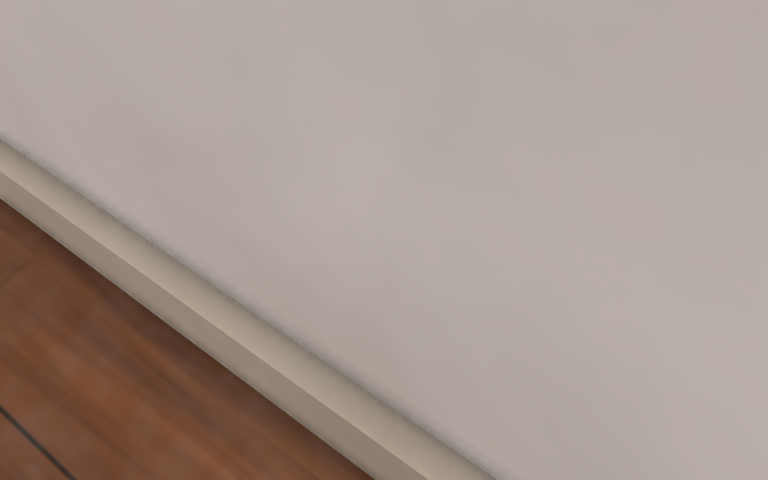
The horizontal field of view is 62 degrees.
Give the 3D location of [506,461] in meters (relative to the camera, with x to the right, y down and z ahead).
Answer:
(0.084, 0.152, 0.443)

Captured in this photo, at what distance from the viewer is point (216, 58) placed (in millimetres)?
308

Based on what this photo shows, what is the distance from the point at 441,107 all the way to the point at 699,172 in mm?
90

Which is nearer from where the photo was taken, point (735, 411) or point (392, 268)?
point (735, 411)

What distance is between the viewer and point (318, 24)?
9.59 inches

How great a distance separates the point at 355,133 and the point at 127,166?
302 millimetres

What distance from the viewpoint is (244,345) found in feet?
1.84

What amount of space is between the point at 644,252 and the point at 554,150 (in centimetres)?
4.7

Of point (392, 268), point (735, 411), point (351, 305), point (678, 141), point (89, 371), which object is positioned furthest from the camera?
point (89, 371)

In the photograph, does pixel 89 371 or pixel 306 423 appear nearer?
pixel 306 423

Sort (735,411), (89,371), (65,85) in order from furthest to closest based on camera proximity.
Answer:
(89,371) → (65,85) → (735,411)

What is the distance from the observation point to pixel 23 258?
78.3 centimetres

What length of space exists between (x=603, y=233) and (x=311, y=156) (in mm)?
150

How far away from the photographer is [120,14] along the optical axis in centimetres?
33.9

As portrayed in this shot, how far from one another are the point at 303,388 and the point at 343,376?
1.35 inches

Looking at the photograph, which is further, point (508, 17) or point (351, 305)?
point (351, 305)

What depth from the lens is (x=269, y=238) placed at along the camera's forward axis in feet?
1.41

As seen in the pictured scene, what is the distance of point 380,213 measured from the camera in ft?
1.03

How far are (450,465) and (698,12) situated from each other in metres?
0.41

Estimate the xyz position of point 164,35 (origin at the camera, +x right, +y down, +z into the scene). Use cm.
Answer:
(-11.1, -10.3, 32.5)

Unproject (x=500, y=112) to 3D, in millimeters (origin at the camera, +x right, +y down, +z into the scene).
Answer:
(39, -43, 216)

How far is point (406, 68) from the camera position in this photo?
0.23 meters

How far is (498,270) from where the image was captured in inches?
11.17
